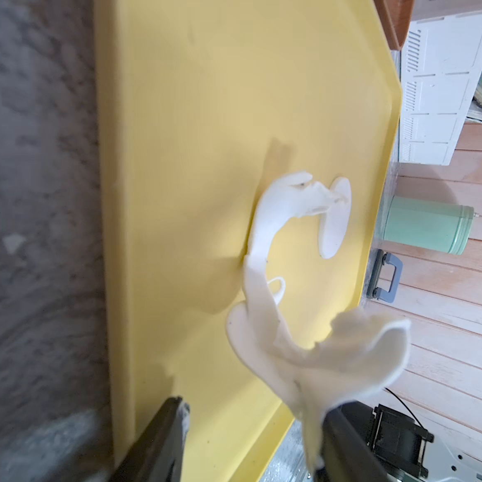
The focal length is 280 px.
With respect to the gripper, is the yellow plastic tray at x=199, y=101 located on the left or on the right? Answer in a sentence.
The yellow plastic tray at x=199, y=101 is positioned to the gripper's left.
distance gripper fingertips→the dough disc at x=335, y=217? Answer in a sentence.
Right now, the dough disc at x=335, y=217 is 6.3 inches from the gripper tips.
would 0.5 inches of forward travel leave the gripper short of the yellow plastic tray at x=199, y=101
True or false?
true
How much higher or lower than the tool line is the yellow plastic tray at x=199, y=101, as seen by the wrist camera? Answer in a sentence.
In the end effector frame, the vertical misalignment between the approach axis and the yellow plastic tray at x=199, y=101 is 3.4 inches up.
